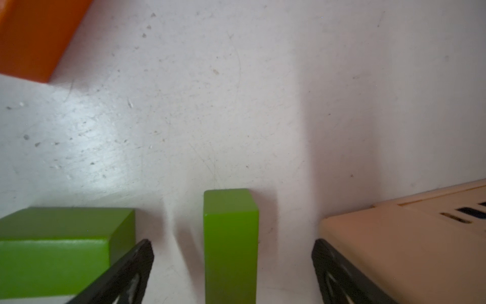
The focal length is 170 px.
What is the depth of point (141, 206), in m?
0.110
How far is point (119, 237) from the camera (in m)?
0.092
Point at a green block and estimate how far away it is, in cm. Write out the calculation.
Position in the image: (230, 236)
Edges: (204, 246), (258, 246)
Size in pixels = 258 - 204 = 54 px
True size ≈ 3.0 cm
Depth = focal length · true size / size in pixels = 170 · 3.0 / 54 = 9.4 cm
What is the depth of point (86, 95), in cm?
9.3
